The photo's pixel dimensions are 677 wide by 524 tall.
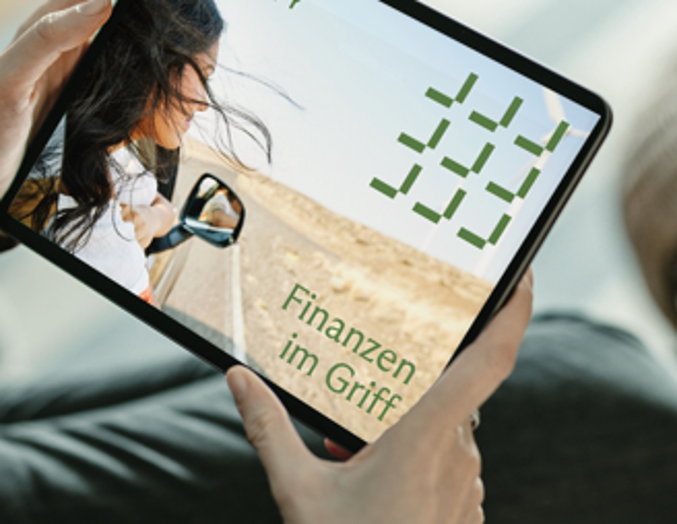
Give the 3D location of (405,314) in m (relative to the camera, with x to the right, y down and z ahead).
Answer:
(0.04, 0.03, 0.70)

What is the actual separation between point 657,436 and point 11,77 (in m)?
0.48

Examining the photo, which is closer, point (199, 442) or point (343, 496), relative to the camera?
point (343, 496)

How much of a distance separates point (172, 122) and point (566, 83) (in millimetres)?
219

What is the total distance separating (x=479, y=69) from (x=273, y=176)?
13 centimetres

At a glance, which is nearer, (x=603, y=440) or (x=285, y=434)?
(x=285, y=434)

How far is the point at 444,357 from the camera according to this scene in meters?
0.69

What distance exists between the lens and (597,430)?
2.90 ft

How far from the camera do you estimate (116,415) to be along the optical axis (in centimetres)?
93

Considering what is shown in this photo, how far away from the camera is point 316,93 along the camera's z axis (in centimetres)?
73

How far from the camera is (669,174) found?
4.63ft

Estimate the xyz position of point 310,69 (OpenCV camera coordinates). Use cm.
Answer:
(-1, -10, 73)

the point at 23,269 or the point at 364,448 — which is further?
the point at 23,269

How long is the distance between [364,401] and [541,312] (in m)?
0.35

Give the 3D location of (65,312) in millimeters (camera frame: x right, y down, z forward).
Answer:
(-361, 67, 1778)

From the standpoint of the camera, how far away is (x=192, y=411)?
912 mm

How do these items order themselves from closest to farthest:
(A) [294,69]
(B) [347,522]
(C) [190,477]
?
(B) [347,522] < (A) [294,69] < (C) [190,477]

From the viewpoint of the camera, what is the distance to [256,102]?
74 cm

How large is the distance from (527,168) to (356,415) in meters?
0.16

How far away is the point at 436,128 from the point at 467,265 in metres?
0.07

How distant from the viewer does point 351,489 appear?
0.61 meters

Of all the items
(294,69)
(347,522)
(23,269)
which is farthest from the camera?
(23,269)

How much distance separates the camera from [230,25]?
29.3 inches
